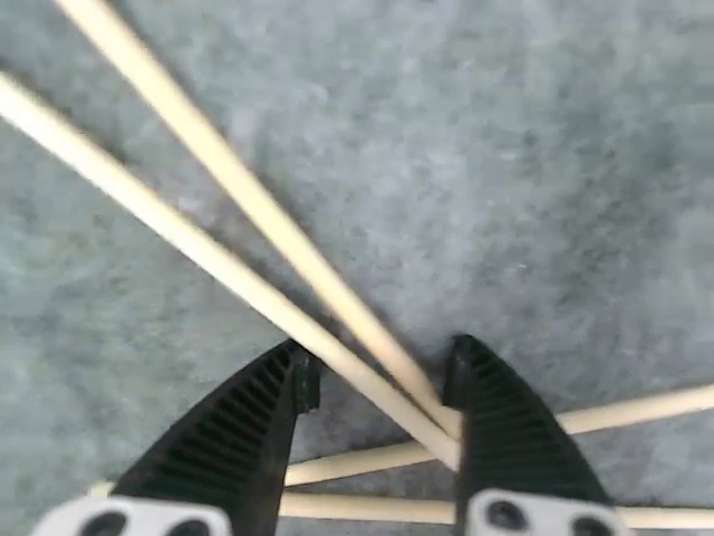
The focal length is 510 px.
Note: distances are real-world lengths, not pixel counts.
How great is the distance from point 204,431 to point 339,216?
0.192 ft

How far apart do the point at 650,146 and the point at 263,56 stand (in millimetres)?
96

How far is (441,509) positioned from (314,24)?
14.2 centimetres

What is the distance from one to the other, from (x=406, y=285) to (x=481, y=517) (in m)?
0.07

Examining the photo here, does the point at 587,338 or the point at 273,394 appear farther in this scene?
the point at 587,338

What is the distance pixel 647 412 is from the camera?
0.507 ft

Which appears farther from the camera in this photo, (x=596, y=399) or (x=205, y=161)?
(x=596, y=399)

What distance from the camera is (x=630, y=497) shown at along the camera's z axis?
0.17 metres

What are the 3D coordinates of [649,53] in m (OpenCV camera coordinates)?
(0.069, -0.049, 0.118)

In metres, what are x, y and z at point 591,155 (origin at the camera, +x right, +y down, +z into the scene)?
(0.059, -0.027, 0.126)

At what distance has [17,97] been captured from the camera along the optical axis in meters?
0.10

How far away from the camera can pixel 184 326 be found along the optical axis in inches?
5.23

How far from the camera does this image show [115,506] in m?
0.07

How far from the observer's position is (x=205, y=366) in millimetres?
137

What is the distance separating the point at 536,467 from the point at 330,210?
0.233 ft

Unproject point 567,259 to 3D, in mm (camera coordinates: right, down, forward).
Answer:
(58, -1, 136)

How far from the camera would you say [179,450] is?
0.09 m

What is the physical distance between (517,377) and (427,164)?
53 millimetres

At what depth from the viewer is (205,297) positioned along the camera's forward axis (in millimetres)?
131

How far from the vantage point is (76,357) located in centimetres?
13.4
